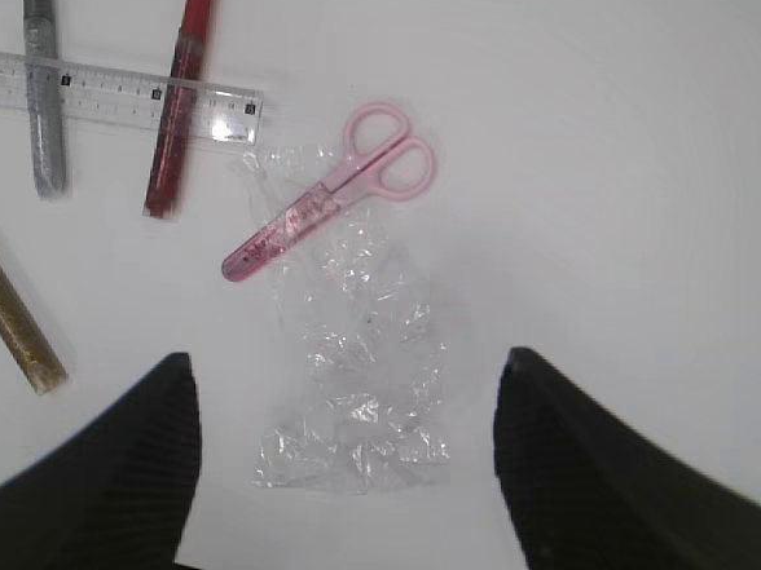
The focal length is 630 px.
required vertical fingertip shift to the silver glue pen @ 40,36, wrist frame: Up 1 in
claw tip to the ruler distance: 10 in
camera depth of the red glue pen @ 172,137: 13 in
approach-axis distance from the jaw tips to the silver glue pen @ 40,36: 10 in
the gold glue stick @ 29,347 horizontal side vs hand: Left
the gold glue stick forward distance from tips along the gripper's axis: 7 in
the pink scissors distance from fingertips: 8 in
the red glue pen @ 172,137 lateral side vs the fingertips: Left
